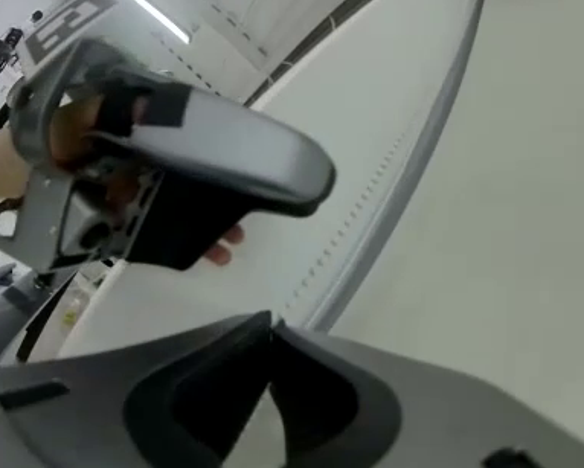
Operator: How much further away from here is the spot at <165, 70> than the spot at <287, 48>?
Robot: Approx. 59 inches
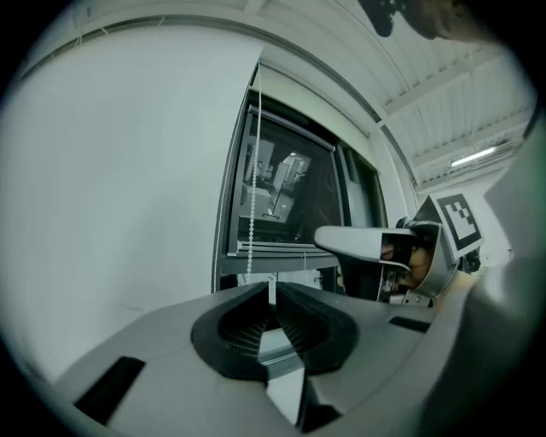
Operator: How much further away from here is the spot at <282, 125> than the spot at <354, 241>?
Robot: Approx. 21 inches
